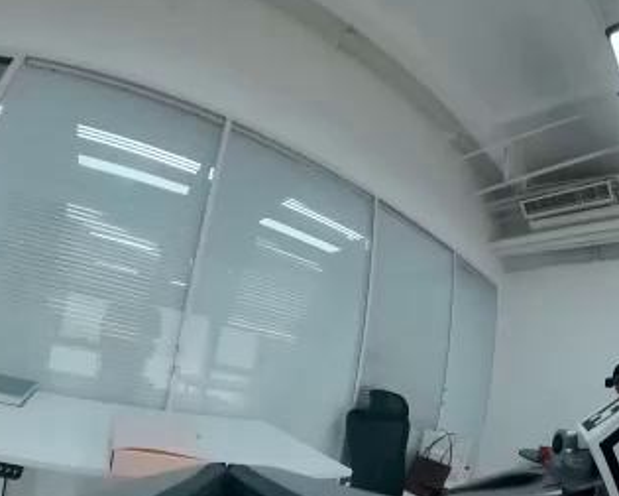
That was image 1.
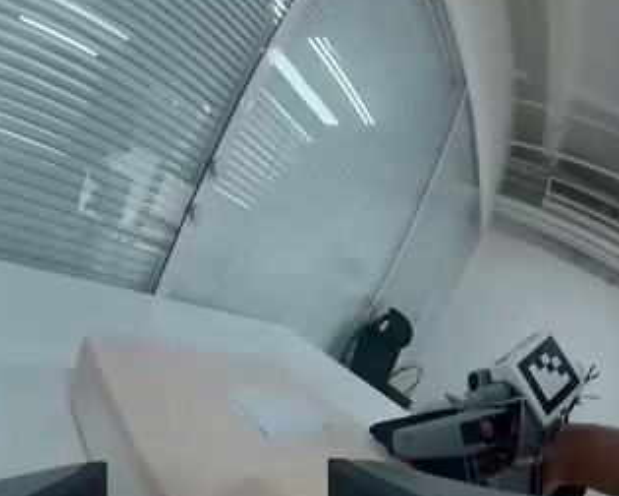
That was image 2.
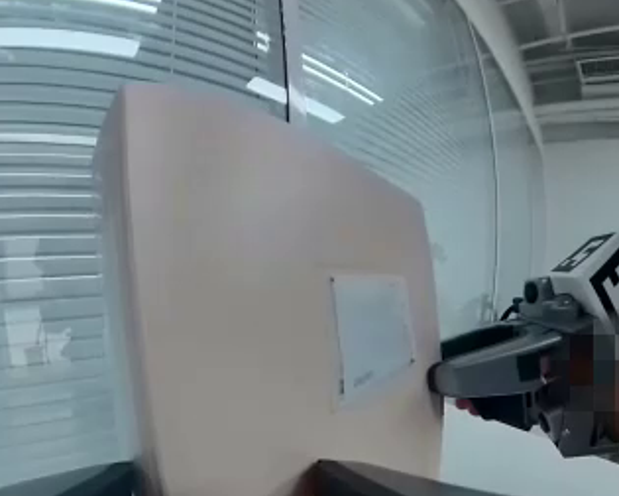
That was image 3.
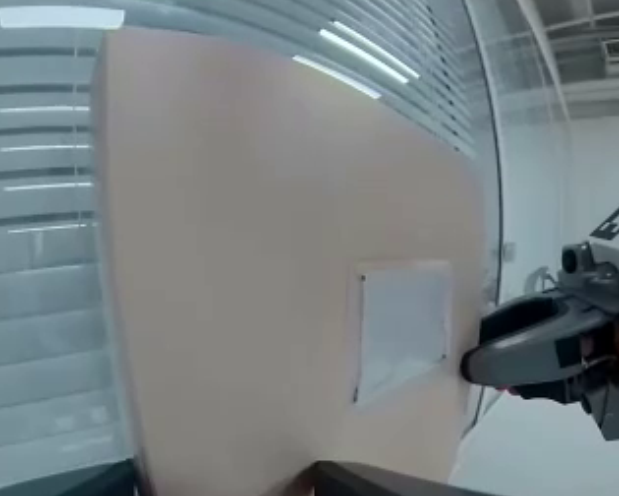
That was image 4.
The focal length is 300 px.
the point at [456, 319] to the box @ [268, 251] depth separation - 0.07m
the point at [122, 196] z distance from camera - 0.06m
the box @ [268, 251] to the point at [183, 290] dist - 0.03m
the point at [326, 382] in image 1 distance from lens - 1.55m
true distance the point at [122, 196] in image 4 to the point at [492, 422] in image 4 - 0.63m
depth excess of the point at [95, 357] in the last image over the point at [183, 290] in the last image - 0.04m
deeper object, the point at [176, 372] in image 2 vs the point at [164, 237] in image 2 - the point at [164, 237] in image 2
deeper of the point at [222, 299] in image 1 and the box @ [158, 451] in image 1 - the point at [222, 299] in image 1
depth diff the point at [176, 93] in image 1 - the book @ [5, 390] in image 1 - 0.86m
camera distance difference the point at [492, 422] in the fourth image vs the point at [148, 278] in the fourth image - 0.40m
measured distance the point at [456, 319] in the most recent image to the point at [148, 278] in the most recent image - 0.15m
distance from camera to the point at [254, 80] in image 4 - 0.08m
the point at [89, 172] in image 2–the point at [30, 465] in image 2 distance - 0.45m
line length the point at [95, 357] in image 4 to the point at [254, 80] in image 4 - 0.13m
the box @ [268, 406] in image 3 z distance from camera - 0.08m
